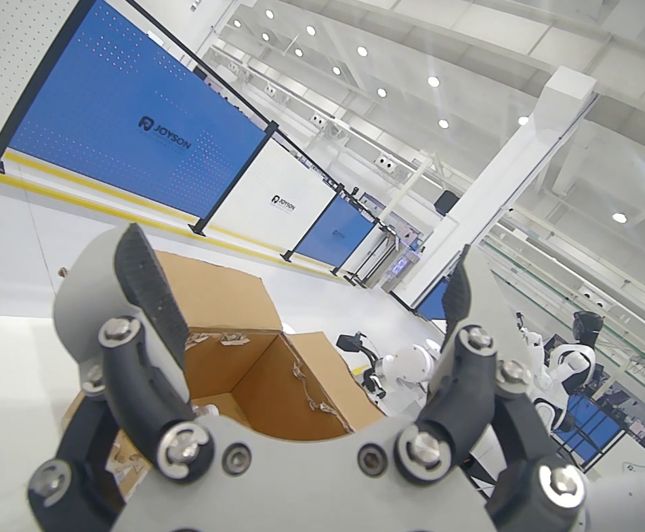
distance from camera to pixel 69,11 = 51.9in
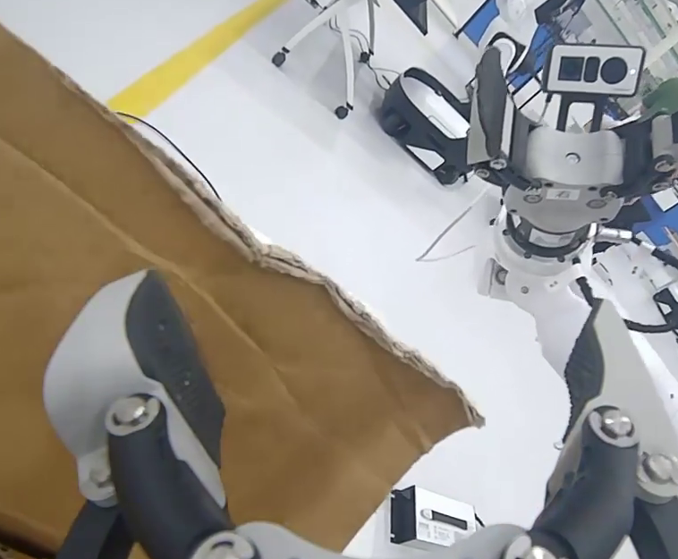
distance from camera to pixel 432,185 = 102.4in
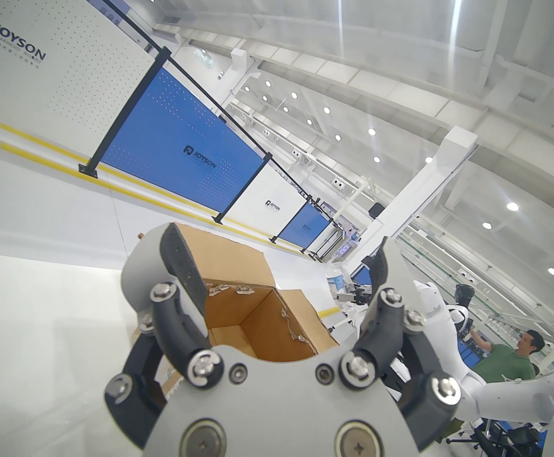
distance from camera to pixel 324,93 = 338.8in
